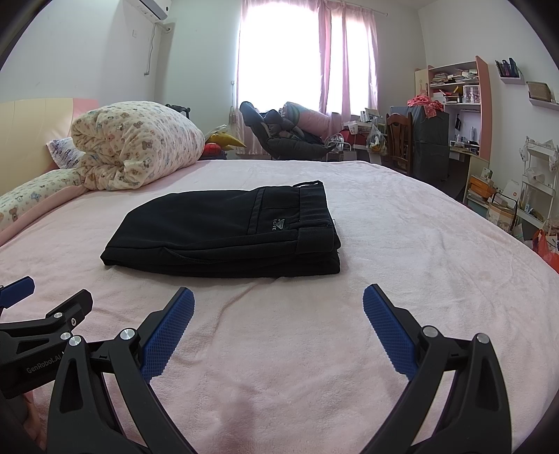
Relative to the camera, point (102,238) sits at a depth of 0.3 meters.
From the lens, point (175,61) is about 1.8 meters away.
Between point (411,168) and point (236,88), the greater distance from the camera belongs to point (236,88).
Measured from the camera, point (230,158) is 2.2 meters away.
The estimated depth of point (194,171) from the camera is 0.9 meters.
Point (244,132) sits 2.2 meters from the camera.
